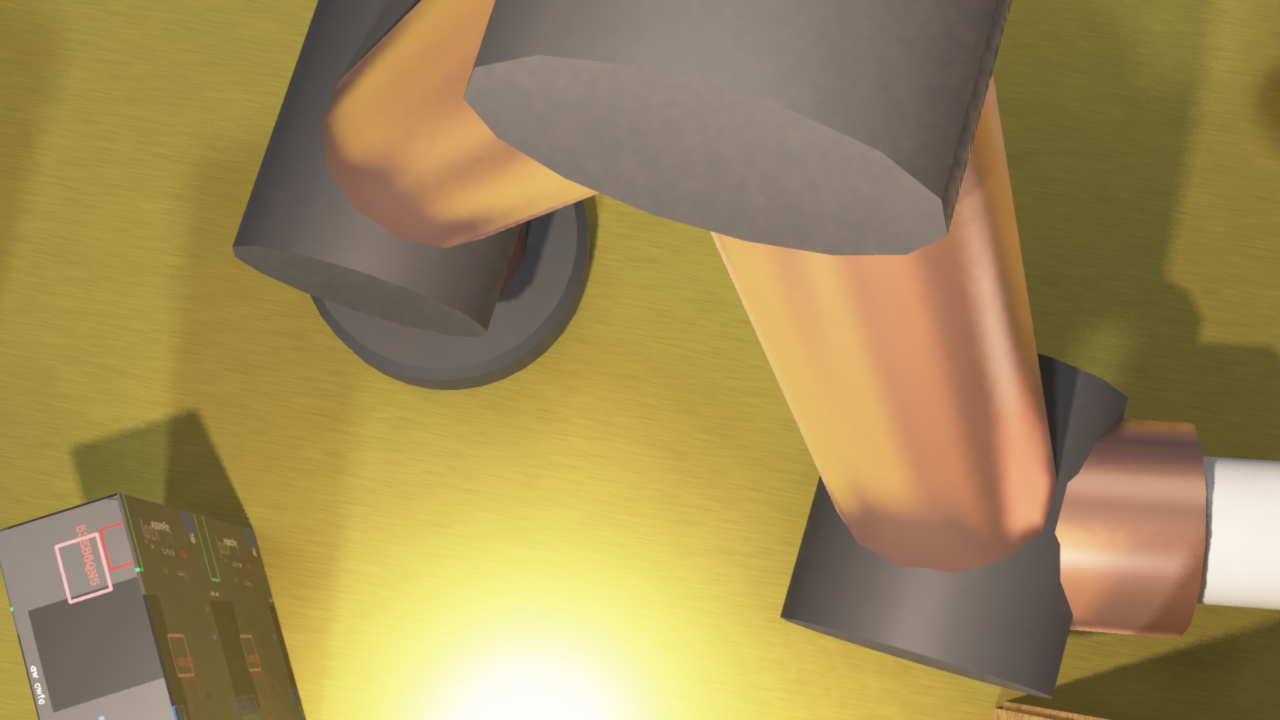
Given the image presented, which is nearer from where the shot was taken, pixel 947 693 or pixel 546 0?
pixel 546 0

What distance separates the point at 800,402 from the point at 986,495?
2.57 inches

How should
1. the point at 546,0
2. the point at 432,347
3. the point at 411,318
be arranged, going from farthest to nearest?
the point at 432,347 > the point at 411,318 > the point at 546,0

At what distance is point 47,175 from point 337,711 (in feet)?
0.836

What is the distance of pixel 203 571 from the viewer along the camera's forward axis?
22.32 inches

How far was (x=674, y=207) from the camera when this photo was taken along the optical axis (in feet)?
1.047

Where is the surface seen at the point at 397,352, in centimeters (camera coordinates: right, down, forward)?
(-9.5, -0.3, 64.4)

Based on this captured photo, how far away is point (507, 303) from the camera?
25.48 inches

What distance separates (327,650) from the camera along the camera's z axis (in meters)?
0.660

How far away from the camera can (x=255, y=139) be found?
695 millimetres

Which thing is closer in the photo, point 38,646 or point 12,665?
point 38,646

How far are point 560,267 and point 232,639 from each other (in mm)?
189

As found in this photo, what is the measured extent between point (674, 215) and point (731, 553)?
0.358 meters

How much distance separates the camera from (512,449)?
26.49 inches

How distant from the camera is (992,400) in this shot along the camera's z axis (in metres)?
0.401

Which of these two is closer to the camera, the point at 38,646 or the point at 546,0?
the point at 546,0

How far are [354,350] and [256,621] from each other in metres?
0.110

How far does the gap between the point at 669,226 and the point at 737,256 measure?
34.1 cm

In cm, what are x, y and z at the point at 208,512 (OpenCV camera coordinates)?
(-17.5, 6.2, 66.9)

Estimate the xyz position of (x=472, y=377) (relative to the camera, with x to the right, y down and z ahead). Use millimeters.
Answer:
(-66, 7, 648)

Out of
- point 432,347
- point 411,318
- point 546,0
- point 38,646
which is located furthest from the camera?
point 432,347

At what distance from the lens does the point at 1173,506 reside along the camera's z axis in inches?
19.03

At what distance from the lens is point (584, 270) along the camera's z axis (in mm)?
660
